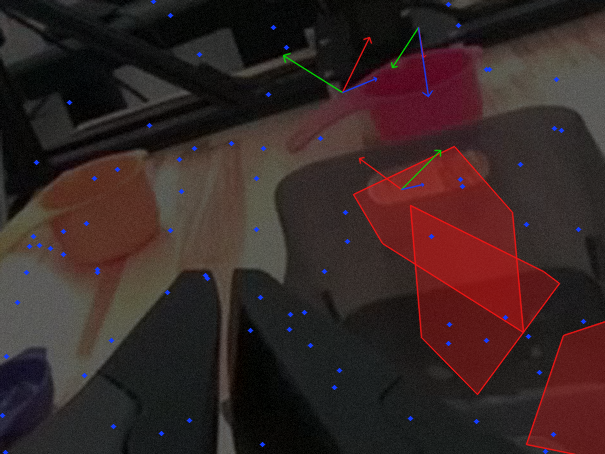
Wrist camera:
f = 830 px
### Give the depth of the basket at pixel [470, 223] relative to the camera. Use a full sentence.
Measured from the camera, the basket at pixel [470, 223] is 40.3 centimetres away.

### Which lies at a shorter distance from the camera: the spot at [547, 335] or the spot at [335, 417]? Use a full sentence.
Of the spot at [335, 417] and the spot at [547, 335], the one nearer the lens is the spot at [335, 417].

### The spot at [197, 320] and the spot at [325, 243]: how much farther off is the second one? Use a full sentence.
The spot at [325, 243] is farther from the camera than the spot at [197, 320] by 33.4 centimetres.

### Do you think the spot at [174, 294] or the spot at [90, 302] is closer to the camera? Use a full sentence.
Weighing the spot at [174, 294] against the spot at [90, 302] for camera distance, the nearer is the spot at [174, 294].

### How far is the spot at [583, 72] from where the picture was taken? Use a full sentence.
The spot at [583, 72] lies at roughly 62.5 centimetres from the camera.

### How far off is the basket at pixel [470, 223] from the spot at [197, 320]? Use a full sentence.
The straight-line distance between the spot at [197, 320] and the basket at pixel [470, 223] is 32.7 centimetres.

